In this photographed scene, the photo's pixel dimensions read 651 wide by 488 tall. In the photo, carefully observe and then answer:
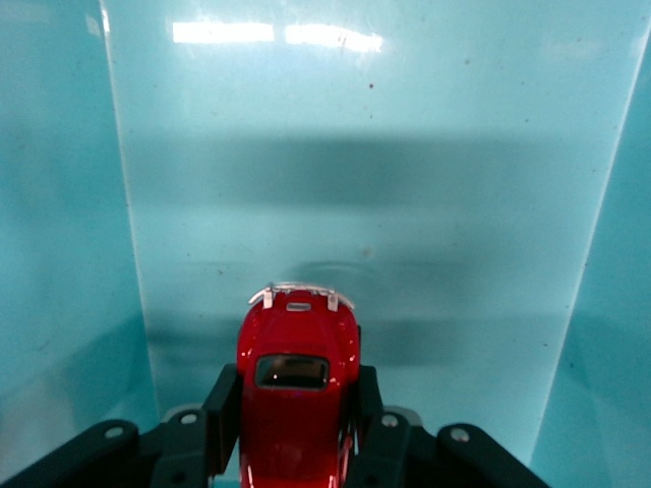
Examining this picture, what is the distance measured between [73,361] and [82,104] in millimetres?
95

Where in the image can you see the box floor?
(406, 202)

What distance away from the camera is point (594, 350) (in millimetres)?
186

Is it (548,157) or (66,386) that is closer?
(66,386)

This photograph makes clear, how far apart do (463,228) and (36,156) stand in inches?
6.62

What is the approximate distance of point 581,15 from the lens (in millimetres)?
156

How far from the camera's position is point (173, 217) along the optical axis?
0.587 feet

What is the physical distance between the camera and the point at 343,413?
5.02 inches

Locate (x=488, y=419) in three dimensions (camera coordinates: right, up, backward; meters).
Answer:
(0.092, -0.100, -0.224)

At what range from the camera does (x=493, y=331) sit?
204 mm

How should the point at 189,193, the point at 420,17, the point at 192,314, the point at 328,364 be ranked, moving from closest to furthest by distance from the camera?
the point at 328,364 → the point at 420,17 → the point at 189,193 → the point at 192,314

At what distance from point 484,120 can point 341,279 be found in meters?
0.096

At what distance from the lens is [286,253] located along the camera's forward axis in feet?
0.612

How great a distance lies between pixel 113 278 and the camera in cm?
16.8

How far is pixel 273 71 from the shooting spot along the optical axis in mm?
160

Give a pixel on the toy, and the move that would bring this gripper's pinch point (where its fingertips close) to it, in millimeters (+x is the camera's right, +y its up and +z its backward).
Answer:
(296, 391), offset (1, 15, 43)

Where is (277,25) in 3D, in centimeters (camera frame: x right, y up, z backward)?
(-2.0, 8.7, -15.4)

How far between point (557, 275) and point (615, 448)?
0.080 m
